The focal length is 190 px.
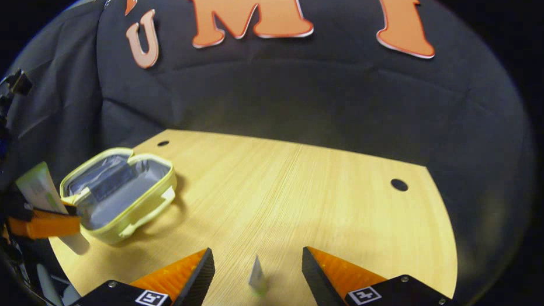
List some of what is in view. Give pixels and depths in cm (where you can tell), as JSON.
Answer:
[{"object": "suitcase", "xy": [120, 193], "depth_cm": 40.2}, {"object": "table", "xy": [345, 208], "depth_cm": 35.9}, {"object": "small green-tipped tube", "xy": [257, 275]}]

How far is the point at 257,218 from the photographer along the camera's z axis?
1.125ft

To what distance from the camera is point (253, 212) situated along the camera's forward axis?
1.173ft

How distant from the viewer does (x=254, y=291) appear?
0.202 metres

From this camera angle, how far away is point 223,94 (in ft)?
1.952

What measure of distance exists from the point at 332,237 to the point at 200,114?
651 millimetres

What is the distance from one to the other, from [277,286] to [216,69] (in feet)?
2.109

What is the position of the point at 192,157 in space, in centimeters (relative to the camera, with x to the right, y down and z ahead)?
(-25.7, 1.2, 57.5)

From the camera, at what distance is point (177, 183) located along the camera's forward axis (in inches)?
17.65

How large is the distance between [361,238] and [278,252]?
0.156m

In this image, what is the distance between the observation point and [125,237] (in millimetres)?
251

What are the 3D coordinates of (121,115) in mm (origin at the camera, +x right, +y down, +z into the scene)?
(-778, -254, 748)

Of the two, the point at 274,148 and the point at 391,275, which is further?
the point at 274,148

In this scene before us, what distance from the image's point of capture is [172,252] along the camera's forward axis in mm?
256

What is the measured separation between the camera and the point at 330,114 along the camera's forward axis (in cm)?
52.3

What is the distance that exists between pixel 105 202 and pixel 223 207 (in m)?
0.360

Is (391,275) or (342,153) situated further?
(342,153)

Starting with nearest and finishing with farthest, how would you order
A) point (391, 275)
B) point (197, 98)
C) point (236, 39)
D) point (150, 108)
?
point (391, 275) → point (236, 39) → point (197, 98) → point (150, 108)
